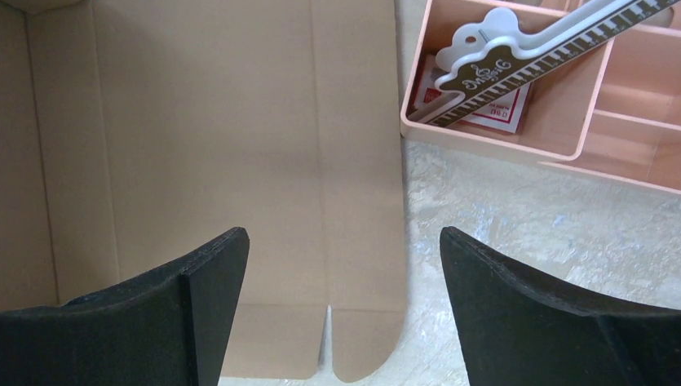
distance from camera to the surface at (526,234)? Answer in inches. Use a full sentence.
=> The estimated depth of the surface at (526,234) from the camera is 9.8 in.
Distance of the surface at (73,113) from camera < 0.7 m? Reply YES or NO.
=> YES.
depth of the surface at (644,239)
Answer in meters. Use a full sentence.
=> The surface at (644,239) has a depth from the camera of 0.237 m.
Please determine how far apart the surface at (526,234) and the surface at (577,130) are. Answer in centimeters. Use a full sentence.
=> A straight line from the surface at (526,234) to the surface at (577,130) would be 10.7 cm long.
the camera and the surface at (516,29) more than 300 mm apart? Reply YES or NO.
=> NO.
